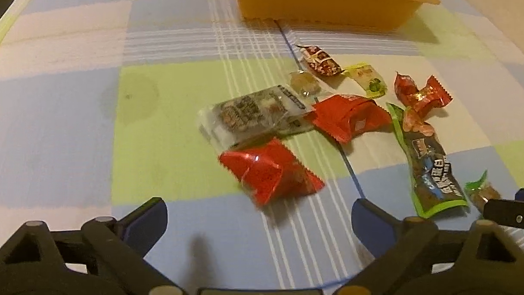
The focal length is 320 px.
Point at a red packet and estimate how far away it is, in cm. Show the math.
Position in the image: (269, 171)
Endpoints: (249, 190), (292, 153)
Size in the image = sqrt((292 - 249)^2 + (190 - 153)^2) = 57 px
True size: about 3.6 cm
Distance from the camera = focal length * true size / size in the image = 320 * 3.6 / 57 = 20.2 cm
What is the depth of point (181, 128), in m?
0.246
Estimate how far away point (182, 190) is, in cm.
20.9
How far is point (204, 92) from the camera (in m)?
0.276
